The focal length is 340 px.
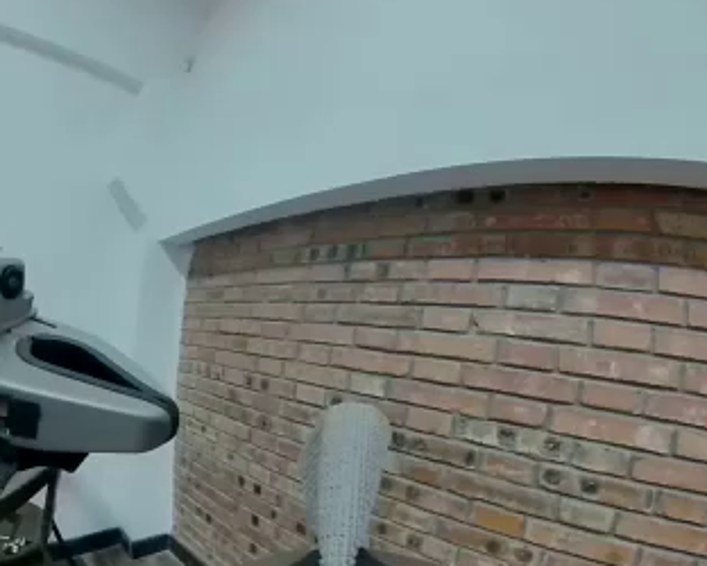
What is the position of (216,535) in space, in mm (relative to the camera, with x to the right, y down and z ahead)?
(-544, 945, 1018)

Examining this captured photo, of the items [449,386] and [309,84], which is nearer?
[449,386]

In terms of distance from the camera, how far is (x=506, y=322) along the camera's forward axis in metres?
0.688

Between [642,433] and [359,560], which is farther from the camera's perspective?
[642,433]

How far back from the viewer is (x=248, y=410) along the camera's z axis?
3.453 feet

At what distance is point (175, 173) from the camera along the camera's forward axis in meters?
1.300

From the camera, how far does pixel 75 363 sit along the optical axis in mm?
164

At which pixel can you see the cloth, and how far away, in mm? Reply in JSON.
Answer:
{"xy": [343, 496], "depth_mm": 88}

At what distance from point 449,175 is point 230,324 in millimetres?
881

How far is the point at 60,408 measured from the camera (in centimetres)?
11.0

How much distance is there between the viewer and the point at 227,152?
3.674 ft

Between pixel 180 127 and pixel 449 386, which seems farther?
pixel 180 127

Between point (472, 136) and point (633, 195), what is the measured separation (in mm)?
344

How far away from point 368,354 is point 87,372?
0.728 meters

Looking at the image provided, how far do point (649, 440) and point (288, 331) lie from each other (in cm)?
93.8

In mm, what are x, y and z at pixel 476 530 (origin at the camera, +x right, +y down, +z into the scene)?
(277, 514, 580)

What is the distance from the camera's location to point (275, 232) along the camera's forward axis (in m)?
1.162

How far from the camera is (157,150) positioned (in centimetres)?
138.9
